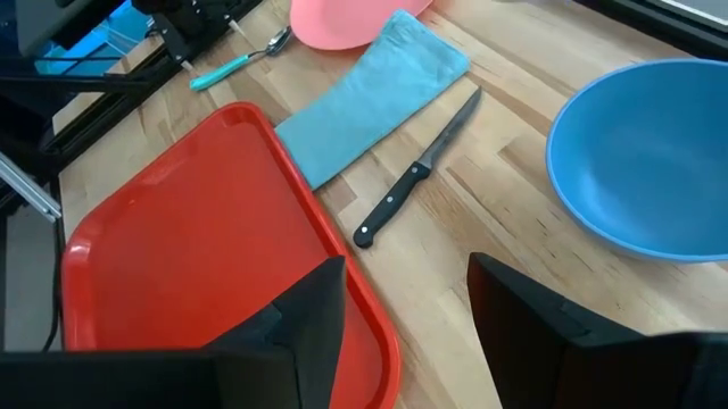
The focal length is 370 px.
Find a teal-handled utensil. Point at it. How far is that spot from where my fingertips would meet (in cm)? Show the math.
Where the fingertips would meet: pixel (406, 268), depth ≈ 10.9 cm
Teal-handled utensil: pixel (213, 77), depth ≈ 58.0 cm
Ahead = object depth − fingertip depth = 58.0 − 10.9 = 47.1 cm
Right of the fingertips ≈ -25.9 cm
Down from the fingertips ≈ -22.1 cm
Total distance = √(ahead² + right² + down²) = √(47.1² + (-25.9)² + (-22.1)²) = 58.1 cm
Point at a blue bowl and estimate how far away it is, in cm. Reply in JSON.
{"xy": [638, 145], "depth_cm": 30.0}
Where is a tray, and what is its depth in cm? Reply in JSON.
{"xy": [213, 227], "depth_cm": 45.6}
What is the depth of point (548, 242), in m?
0.310
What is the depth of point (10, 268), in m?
0.590
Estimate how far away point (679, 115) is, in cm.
27.9
